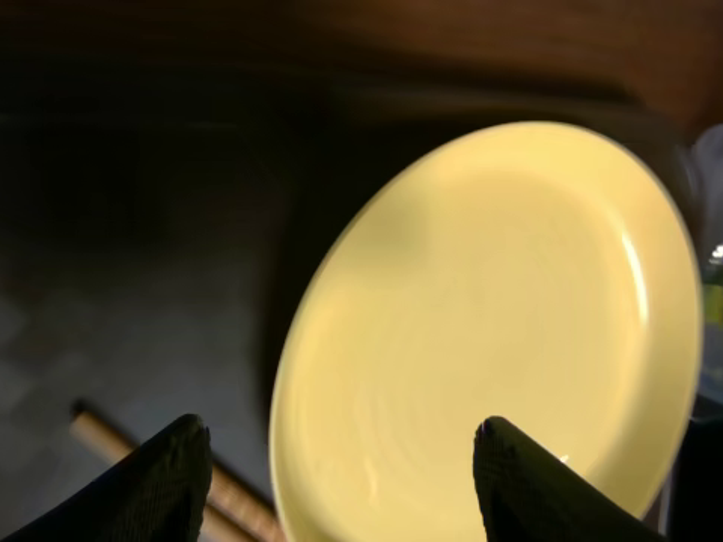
**Question:** Which is nearest the camera out of pixel (345, 398) and pixel (535, 479)? Tell me briefly.
**Answer:** Pixel (535, 479), it seems.

**Question:** How much further away from here is pixel (533, 223) than pixel (143, 66) in millimetres? Tell me briefly.
**Answer:** About 62 mm.

**Question:** Tell me the distance from the camera to pixel (336, 309). I need it in millimetres. Tell me briefly.
**Answer:** Roughly 156 mm.

